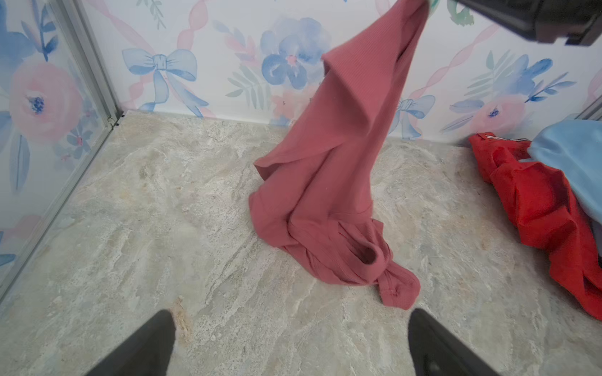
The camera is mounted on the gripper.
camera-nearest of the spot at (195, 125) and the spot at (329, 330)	spot at (329, 330)
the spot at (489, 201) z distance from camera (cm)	56.0
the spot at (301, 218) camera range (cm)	36.1
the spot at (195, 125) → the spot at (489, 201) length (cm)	67.5
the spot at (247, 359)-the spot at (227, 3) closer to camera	spot at (247, 359)
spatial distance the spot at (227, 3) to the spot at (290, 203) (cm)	36.0
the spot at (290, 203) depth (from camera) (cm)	35.0
